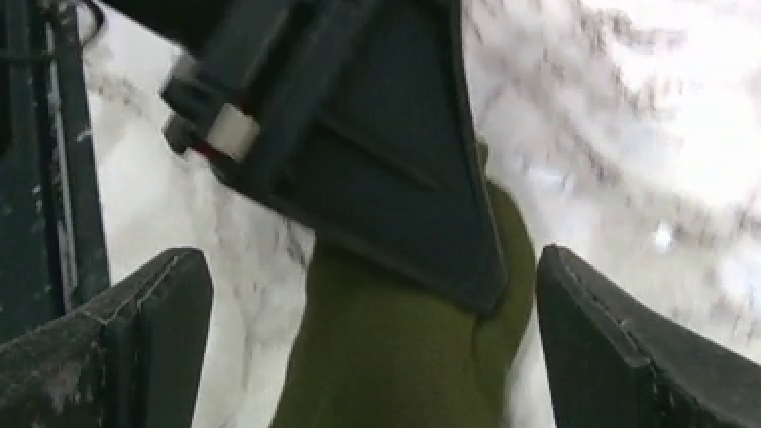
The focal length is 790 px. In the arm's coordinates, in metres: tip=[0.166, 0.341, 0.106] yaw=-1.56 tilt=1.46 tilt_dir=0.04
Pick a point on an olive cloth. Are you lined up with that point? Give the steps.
Olive cloth: at (390, 406)
Spot straight below the gripper: (435, 371)
Gap right in the picture ≈ -0.011 m
Gap up in the picture ≈ -0.009 m
Picture right, in the arm's axes = (cos(yaw), sin(yaw)) = (cos(-1.56), sin(-1.56)) = (0.011, -1.000)
Picture up, in the arm's axes = (-sin(yaw), cos(yaw)) = (1.000, 0.011)
Move = gap right * picture right + gap up * picture up = -0.011 * (0.011, -1.000) + (-0.009) * (1.000, 0.011) = (-0.009, 0.011) m
Target = tip + move = (0.166, 0.341) + (-0.009, 0.011) = (0.157, 0.352) m
Distance to move = sqrt((-0.009)^2 + 0.011^2) = 0.014 m
Lined up (within 0.02 m)? 0.014 < 0.02, so yes
